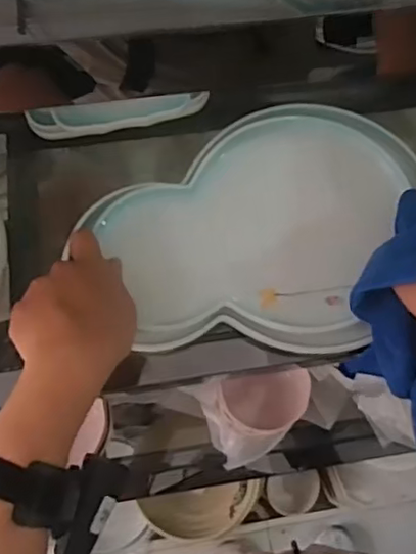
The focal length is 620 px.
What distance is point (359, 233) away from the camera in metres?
0.560

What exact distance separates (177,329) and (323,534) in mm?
1058

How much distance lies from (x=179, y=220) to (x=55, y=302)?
0.495 ft

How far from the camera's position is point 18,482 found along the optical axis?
1.314ft

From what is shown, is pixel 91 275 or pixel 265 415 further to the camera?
pixel 265 415

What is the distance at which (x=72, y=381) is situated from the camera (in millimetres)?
429

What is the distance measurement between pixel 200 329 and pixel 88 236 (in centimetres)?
12.7

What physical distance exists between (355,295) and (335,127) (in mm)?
175

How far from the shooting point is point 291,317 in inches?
21.73

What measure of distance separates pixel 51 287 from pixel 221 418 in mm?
396

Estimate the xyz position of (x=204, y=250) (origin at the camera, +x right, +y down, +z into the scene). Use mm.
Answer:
(-2, -25, 560)

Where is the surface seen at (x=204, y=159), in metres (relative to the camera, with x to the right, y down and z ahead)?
(-0.002, -0.112, 0.577)

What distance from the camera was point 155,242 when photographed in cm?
56.7

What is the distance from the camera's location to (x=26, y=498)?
0.399 meters

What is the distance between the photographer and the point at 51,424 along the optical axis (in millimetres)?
417

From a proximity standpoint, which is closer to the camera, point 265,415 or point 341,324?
point 341,324

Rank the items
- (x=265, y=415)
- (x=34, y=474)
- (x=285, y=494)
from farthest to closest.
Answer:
(x=285, y=494)
(x=265, y=415)
(x=34, y=474)

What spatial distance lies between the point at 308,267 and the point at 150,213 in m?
0.152

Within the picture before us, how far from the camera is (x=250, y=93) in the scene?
79.4cm

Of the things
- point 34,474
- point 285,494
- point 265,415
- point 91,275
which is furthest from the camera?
point 285,494

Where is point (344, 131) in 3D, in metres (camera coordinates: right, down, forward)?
(0.131, -0.140, 0.574)

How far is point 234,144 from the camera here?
1.891 ft
